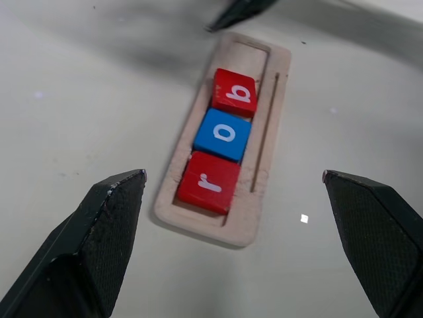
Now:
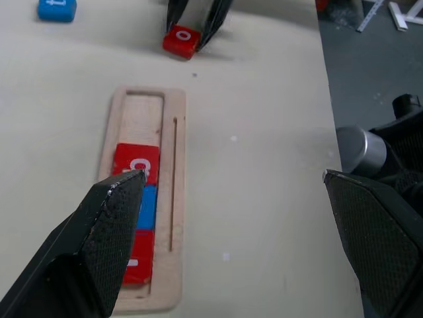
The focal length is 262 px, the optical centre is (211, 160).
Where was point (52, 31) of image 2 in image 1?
out of view
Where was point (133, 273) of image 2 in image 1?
[214, 198]
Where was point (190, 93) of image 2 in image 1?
[295, 56]
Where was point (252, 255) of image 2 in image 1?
[334, 224]
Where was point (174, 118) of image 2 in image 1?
[277, 73]
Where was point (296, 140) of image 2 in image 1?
[398, 129]
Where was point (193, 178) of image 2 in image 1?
[285, 133]
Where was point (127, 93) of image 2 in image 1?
[234, 40]
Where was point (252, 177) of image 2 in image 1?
[346, 150]
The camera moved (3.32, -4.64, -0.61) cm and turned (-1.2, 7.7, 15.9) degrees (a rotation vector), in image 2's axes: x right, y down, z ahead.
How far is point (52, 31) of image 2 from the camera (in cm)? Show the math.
Same point in image 1: out of view, so can't triangulate
Estimated depth: about 24.6 cm
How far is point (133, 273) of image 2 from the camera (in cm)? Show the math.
Same point in image 1: (214, 198)
Lens distortion: small
With the camera's turn undone = (214, 198) rotated by (1.2, -7.7, -15.9) degrees = (189, 195)
Parallax in y = 195 - 273 = -78 px
Pixels from centre = 195 - 160 = 35 px
Depth = (focal length * move down - pixels from centre * move ahead) / parallax = (262 * (-4.64) - 35 * (-0.61)) / (-78) = (-1215.68 - (-21.35)) / (-78) = -1194.33 / (-78) = 15.3 cm
